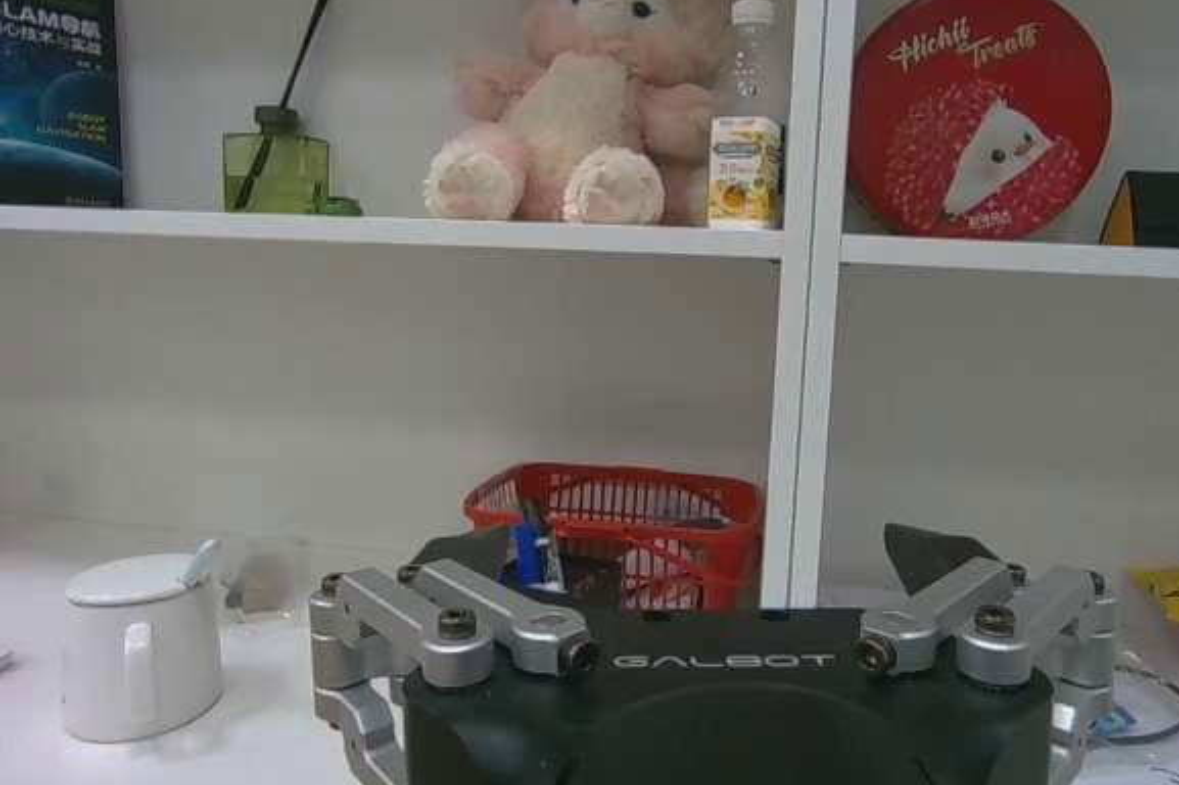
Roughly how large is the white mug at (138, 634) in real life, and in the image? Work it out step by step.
Actual size ~ 11.4 cm
Edge pixels: (134, 559), (145, 737)
Size in the image = sqrt((145 - 134)**2 + (737 - 559)**2) = 178 px
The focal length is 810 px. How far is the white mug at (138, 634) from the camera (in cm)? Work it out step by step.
Depth = focal length * actual size / size in the image = 810 * 11.4 / 178 = 51.9 cm
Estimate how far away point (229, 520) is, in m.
0.885
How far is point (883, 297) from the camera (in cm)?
75.4
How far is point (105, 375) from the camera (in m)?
0.892
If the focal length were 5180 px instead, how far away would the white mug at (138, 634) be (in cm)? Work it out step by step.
Depth = focal length * actual size / size in the image = 5180 * 11.4 / 178 = 331.8 cm
